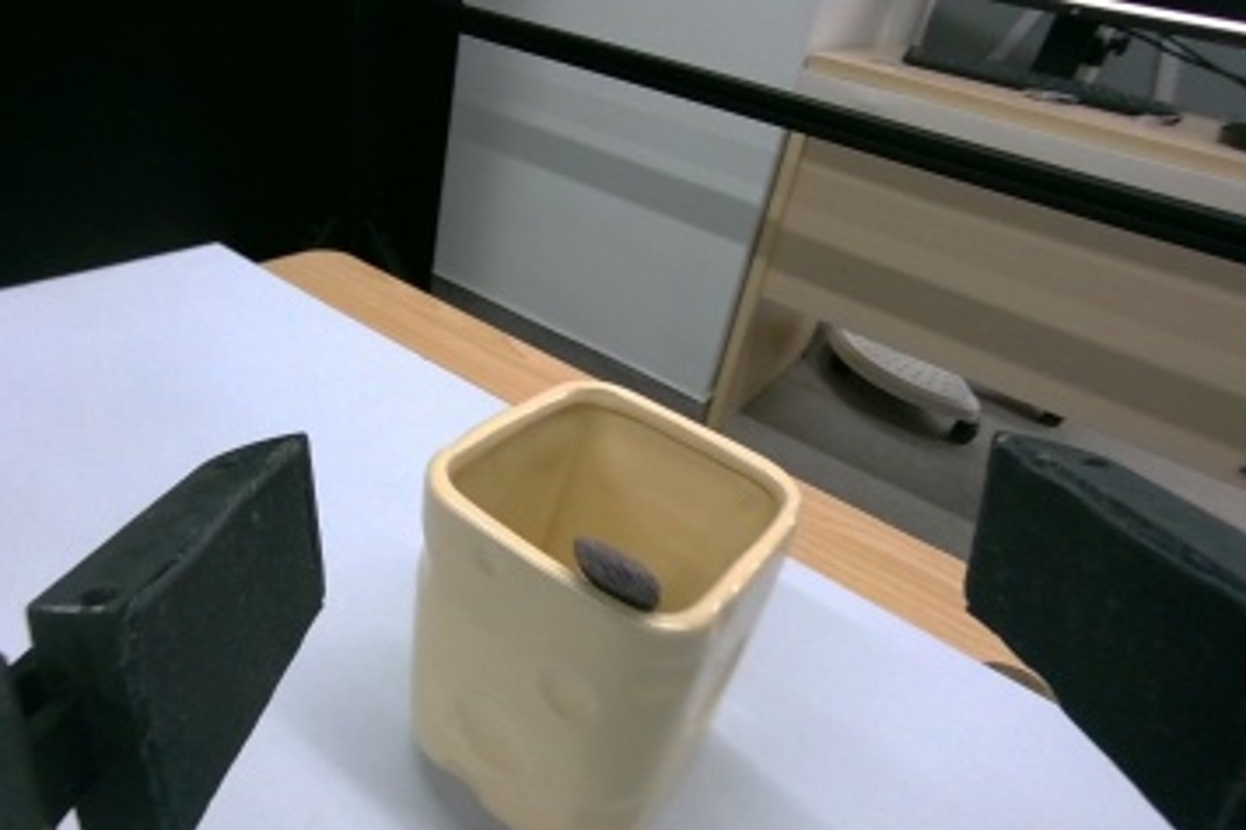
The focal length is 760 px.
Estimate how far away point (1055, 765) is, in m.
0.279
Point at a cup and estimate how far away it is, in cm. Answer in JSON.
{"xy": [593, 698], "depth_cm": 17.2}
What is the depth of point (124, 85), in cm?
114.9
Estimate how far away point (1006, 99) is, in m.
1.145
